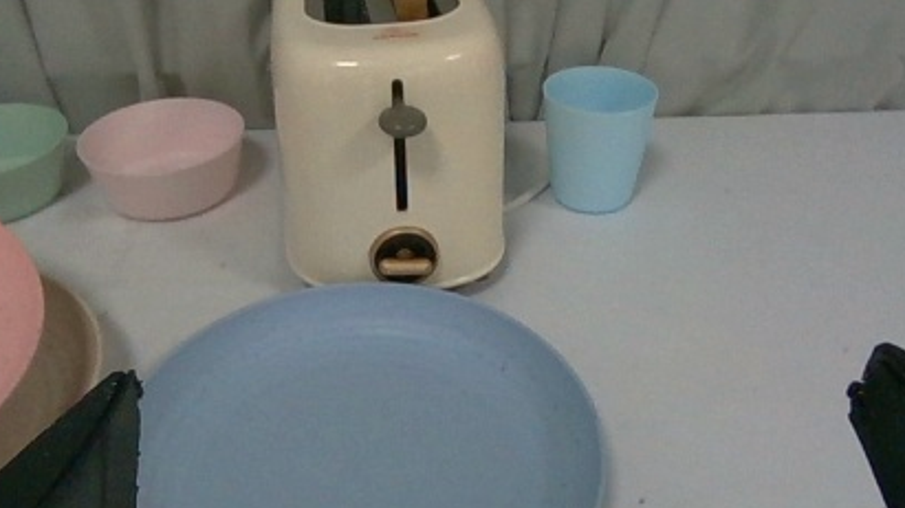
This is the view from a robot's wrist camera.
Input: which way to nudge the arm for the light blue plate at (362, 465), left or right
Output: left
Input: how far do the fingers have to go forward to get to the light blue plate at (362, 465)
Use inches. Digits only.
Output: 8.7
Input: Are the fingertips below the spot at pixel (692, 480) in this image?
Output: no
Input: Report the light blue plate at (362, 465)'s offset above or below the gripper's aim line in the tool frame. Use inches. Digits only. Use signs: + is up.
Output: -10.3
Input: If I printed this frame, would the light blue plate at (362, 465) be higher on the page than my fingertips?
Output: no
